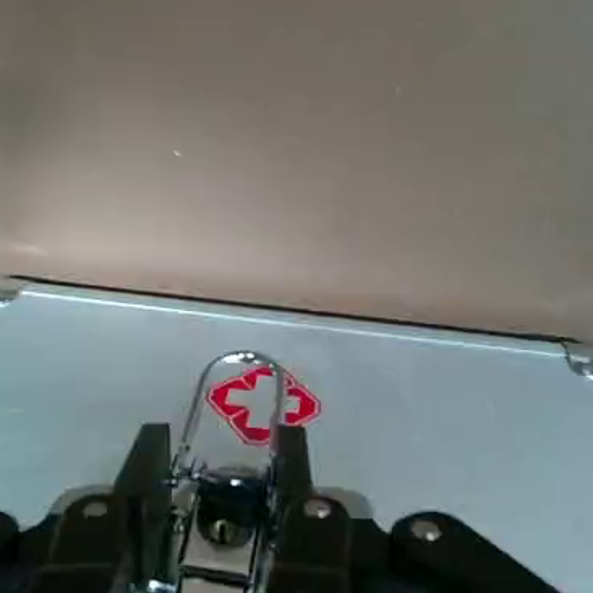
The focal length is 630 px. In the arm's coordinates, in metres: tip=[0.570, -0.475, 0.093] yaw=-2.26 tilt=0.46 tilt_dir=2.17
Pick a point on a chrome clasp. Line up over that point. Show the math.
Chrome clasp: at (217, 588)
Spot straight below the gripper: (225, 459)
Offset right in the picture ≈ 0.004 m
Offset up in the picture ≈ -0.006 m
Picture right, in the arm's axes = (cos(yaw), sin(yaw)) = (cos(-2.26), sin(-2.26)) = (-0.636, -0.772)
Picture up, in the arm's axes = (-sin(yaw), cos(yaw)) = (0.772, -0.636)
Move = offset right × picture right + offset up × picture up = 0.004 × (-0.636, -0.772) + (-0.006) × (0.772, -0.636) = (-0.007, 0.001) m
Target = tip + move = (0.570, -0.475) + (-0.007, 0.001) = (0.563, -0.474) m
Length of the move = √((-0.007)² + 0.001²) = 0.007 m
Already lined up (within 0.02 m)? 0.007 < 0.02, so yes
